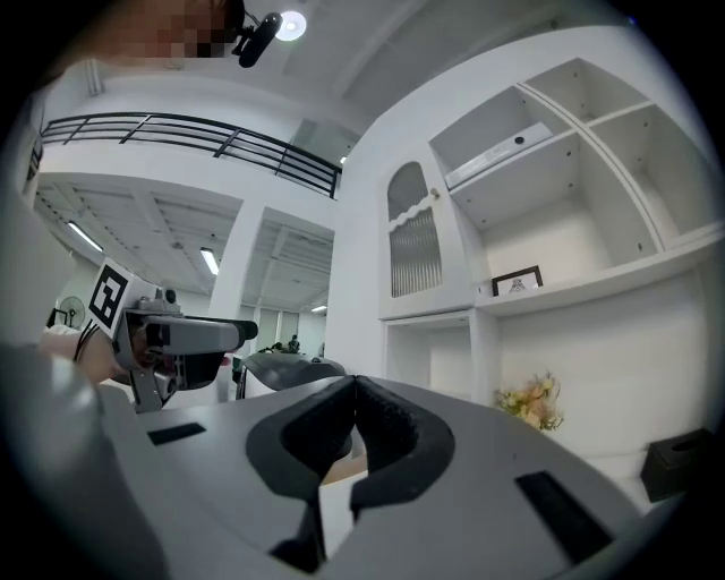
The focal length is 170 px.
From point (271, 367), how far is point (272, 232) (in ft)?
6.575

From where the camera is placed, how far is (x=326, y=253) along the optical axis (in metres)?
2.661

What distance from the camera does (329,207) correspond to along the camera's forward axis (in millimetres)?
1865

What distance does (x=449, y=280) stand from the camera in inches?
14.55

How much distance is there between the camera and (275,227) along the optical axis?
2.022m

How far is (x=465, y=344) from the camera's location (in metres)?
0.526

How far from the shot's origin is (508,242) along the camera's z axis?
454 mm

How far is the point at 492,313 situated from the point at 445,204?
313mm

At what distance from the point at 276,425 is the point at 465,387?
2.098ft

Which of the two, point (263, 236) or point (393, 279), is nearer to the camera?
point (393, 279)

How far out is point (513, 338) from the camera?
398 mm

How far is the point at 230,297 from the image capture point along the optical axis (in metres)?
1.143

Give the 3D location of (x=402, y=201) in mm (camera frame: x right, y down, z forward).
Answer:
(148, -325, 564)

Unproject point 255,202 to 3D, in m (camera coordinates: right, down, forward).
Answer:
(-1.015, -0.856, 1.376)

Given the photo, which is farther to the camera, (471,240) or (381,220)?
(381,220)

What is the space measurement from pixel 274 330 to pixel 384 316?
267.47 inches

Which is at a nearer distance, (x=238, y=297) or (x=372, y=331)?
(x=372, y=331)

